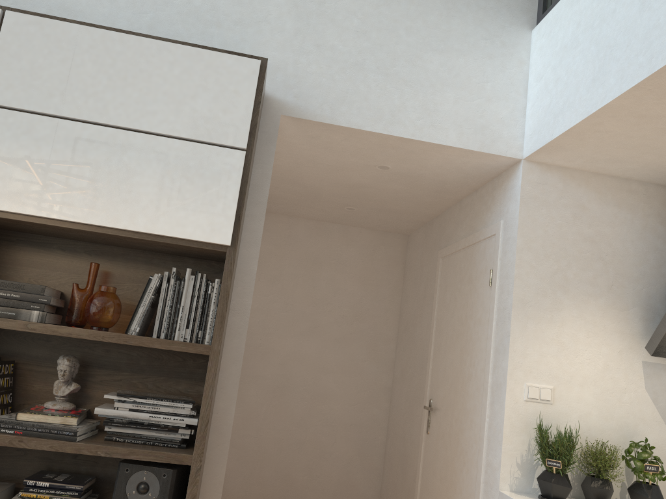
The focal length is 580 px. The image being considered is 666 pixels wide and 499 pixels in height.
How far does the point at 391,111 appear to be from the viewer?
277 centimetres

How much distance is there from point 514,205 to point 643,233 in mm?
665

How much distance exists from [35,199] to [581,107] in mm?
2162

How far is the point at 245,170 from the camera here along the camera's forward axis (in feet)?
7.46

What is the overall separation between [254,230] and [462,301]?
1389 millimetres

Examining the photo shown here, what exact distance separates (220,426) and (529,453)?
4.54 feet

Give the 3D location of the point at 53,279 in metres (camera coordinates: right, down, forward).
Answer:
(-1.16, 0.12, 2.40)

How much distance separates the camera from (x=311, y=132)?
284cm

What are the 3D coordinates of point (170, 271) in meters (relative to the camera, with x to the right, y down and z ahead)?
(-0.70, 0.10, 2.47)

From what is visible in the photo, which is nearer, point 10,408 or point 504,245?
point 10,408

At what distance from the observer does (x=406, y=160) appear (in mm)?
3064

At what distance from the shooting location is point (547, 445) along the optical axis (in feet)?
8.23

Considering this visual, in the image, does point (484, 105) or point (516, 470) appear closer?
point (516, 470)

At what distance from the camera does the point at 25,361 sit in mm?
2327

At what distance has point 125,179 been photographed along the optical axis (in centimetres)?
218

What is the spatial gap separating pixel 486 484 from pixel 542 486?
288 millimetres

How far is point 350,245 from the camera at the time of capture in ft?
15.4

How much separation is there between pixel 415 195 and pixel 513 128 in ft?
3.04

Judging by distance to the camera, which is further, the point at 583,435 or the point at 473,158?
the point at 473,158

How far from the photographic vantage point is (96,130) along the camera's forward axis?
7.19 feet

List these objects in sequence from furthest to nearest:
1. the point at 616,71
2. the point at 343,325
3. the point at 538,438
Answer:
1. the point at 343,325
2. the point at 538,438
3. the point at 616,71

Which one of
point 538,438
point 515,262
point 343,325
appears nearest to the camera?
point 538,438

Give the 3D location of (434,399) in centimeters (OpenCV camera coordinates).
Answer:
(62, 92, 354)
